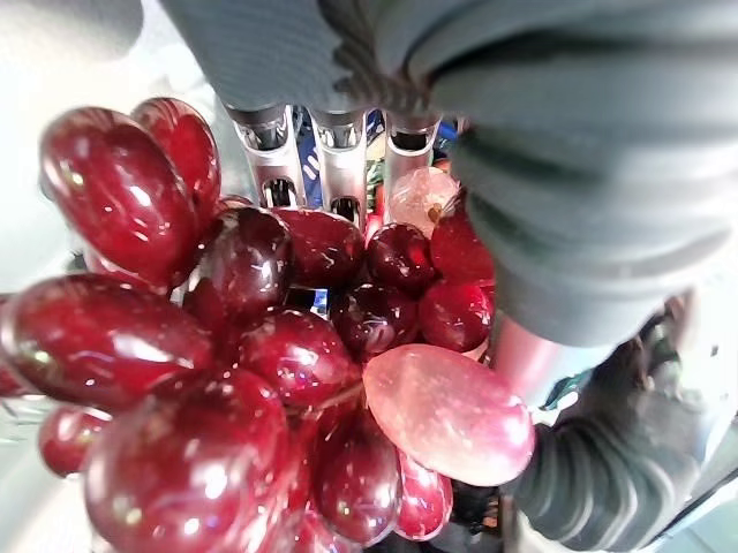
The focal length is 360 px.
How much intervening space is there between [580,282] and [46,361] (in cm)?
9.4

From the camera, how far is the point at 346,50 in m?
0.065

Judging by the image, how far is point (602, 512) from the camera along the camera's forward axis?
0.120 metres

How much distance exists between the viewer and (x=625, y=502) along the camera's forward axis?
0.115 m

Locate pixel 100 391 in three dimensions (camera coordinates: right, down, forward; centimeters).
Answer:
(-5.1, 1.7, 6.7)

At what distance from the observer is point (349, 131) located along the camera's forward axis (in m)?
0.119

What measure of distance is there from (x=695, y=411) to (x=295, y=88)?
5.55 inches

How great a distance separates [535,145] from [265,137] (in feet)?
0.316

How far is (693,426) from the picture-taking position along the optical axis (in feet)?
0.354

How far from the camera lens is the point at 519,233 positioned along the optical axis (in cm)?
6.4

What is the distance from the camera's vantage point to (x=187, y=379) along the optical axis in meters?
0.074

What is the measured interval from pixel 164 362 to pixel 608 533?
14.6 centimetres

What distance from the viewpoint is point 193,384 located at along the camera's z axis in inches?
2.87

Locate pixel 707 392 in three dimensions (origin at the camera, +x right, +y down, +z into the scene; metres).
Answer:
(0.097, 0.027, 0.106)

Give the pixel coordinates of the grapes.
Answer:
(254, 345)
